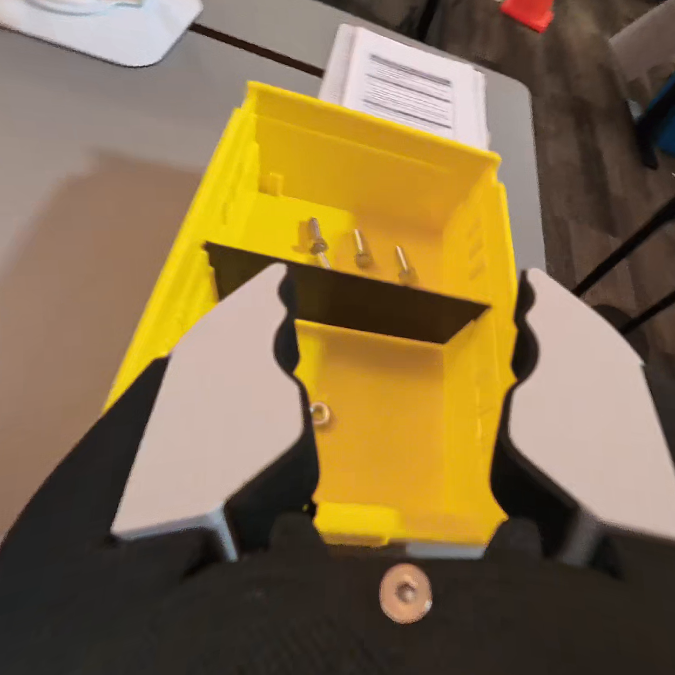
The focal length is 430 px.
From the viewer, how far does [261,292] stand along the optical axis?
4.55 inches

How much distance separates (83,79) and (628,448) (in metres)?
0.538

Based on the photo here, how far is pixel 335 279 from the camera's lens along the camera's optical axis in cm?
29.7

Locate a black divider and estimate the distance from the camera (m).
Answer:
(378, 305), 0.318 m

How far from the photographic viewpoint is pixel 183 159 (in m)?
0.416

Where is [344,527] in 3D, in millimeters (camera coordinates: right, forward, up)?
(8, 250, -100)

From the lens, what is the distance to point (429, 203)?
0.394 m

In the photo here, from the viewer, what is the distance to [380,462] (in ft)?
1.049

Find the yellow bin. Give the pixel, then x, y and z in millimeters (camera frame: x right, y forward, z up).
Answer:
[490,342], at (110, 292, -2)

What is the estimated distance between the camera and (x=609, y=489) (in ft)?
0.206

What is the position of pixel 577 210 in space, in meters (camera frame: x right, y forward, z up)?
(0.994, 1.591, 0.524)

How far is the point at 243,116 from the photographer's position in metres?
0.312

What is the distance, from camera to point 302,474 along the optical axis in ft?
0.254

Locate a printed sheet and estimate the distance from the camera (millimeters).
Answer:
(408, 95), 528 millimeters

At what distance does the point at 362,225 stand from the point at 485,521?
0.275 meters

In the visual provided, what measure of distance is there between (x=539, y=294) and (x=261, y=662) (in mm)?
93

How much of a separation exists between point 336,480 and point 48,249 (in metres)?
0.269
